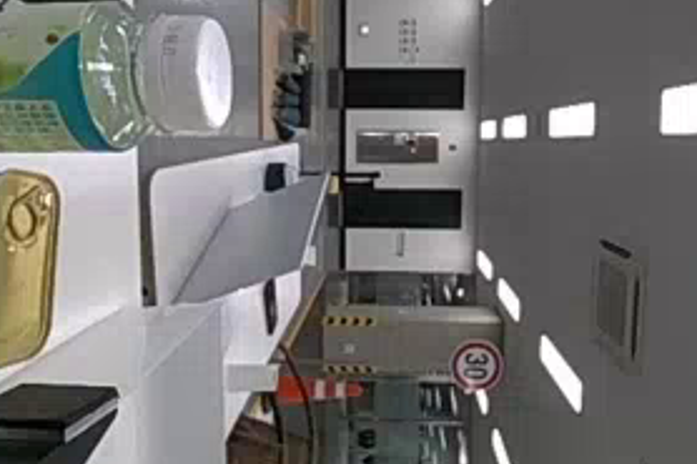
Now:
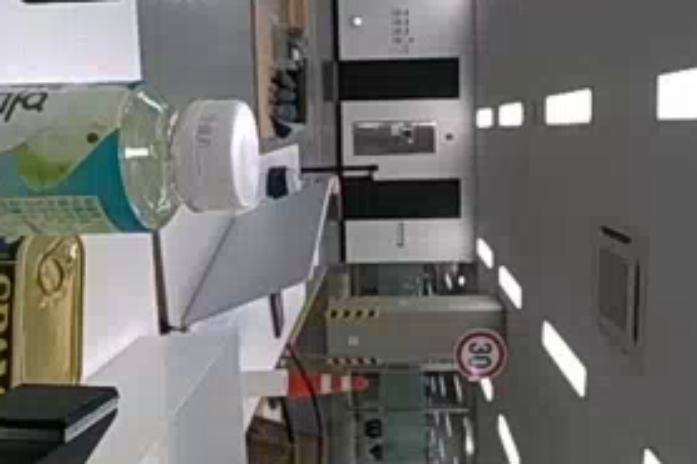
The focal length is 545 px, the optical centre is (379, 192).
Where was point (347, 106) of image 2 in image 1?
[351, 114]
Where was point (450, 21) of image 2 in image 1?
[457, 32]
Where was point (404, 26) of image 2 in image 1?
[411, 36]
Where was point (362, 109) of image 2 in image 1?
[366, 116]
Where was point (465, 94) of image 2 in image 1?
[469, 105]
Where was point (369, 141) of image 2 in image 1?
[372, 149]
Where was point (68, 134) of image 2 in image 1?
[28, 34]
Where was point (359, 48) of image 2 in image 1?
[366, 57]
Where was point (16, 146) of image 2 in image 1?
out of view
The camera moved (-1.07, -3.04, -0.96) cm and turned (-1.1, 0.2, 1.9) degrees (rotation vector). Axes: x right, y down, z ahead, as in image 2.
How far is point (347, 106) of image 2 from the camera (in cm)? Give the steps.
In image 1: (351, 114)
Lens distortion: small
Without the rotation = (351, 114) rotated by (1.1, -0.2, -1.9) degrees = (346, 104)
Shift in y = 104 - 106 = -2 px, too small to triangulate
Depth by eye ~ 725.7 cm
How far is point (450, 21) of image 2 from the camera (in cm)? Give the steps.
In image 1: (457, 32)
Lens distortion: small
Without the rotation = (457, 32) rotated by (1.1, -0.2, -1.9) degrees = (450, 18)
Shift in y = 18 - 21 = -3 px, too small to triangulate
Depth by eye ~ 763.9 cm
